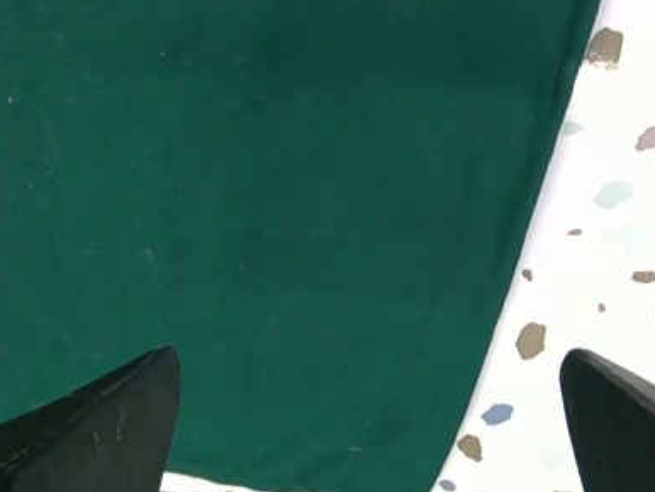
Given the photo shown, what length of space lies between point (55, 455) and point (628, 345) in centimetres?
24.4

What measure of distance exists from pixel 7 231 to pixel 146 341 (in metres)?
0.072

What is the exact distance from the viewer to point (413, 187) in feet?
0.797

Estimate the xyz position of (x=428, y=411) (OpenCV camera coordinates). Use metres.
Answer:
(0.046, 0.076, 0.299)

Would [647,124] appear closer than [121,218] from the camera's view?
Yes

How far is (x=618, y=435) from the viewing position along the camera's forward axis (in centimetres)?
11.0

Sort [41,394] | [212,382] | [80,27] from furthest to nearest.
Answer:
[41,394] > [212,382] > [80,27]

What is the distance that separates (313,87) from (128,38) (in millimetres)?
62

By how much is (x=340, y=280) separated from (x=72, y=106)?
117mm

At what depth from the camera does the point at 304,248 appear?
0.263 meters

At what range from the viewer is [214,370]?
0.304m

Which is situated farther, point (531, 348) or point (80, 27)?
point (531, 348)

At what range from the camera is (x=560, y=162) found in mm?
235

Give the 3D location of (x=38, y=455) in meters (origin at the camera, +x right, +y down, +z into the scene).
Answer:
(-0.038, 0.028, 0.089)

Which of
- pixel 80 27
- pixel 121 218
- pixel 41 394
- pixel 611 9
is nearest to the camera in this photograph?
pixel 611 9

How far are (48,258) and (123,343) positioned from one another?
49mm

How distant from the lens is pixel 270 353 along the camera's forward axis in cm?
29.4

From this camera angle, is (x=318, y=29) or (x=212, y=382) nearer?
(x=318, y=29)

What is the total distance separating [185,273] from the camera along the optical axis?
277 mm

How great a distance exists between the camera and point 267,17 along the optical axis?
218mm

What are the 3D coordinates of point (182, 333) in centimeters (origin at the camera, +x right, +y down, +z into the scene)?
(-6.3, 3.8, 29.5)

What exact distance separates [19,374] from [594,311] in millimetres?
264

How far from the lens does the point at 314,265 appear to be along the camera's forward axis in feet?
0.874
